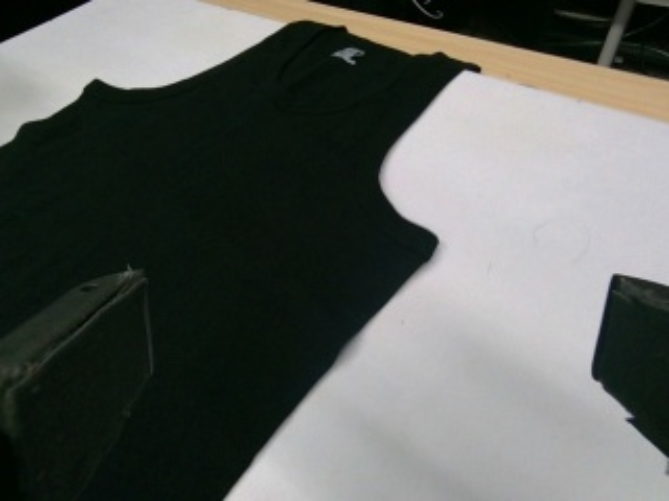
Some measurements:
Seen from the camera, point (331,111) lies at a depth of 37 cm.
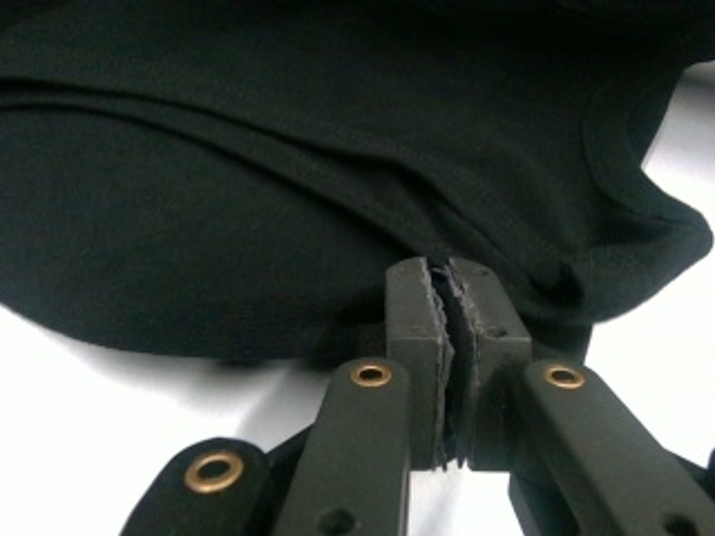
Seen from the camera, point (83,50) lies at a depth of 18 cm.
